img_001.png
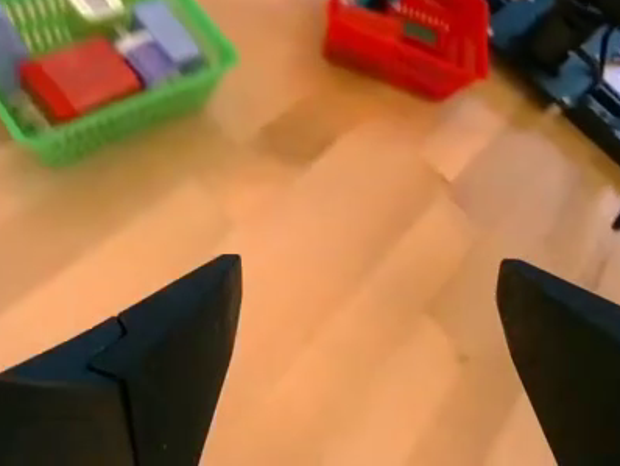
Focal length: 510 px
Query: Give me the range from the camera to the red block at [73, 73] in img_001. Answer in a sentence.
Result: That's 304mm.
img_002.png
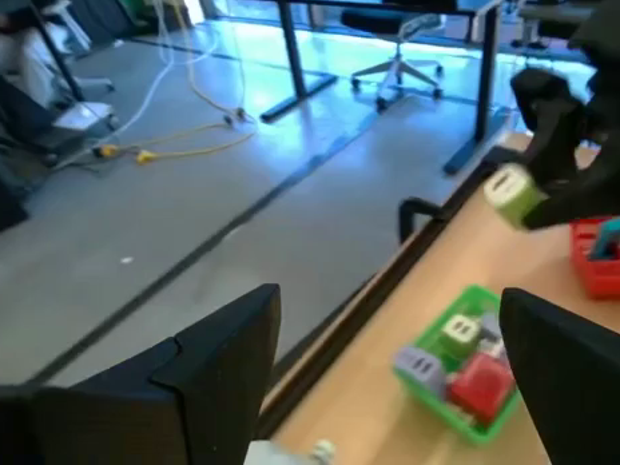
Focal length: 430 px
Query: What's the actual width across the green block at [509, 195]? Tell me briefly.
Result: Probably around 37mm.
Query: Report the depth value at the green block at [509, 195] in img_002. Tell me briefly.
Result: Looks like 293mm.
